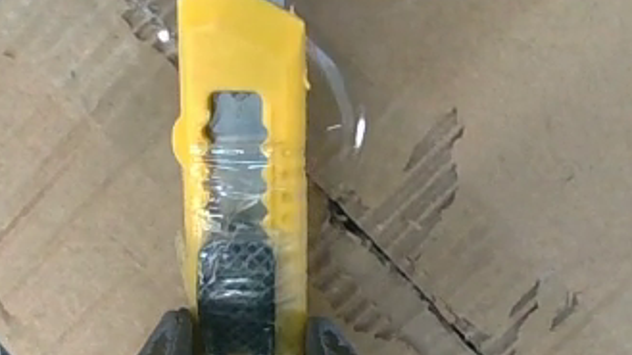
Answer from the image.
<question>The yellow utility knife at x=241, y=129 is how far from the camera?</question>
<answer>13.2 centimeters</answer>
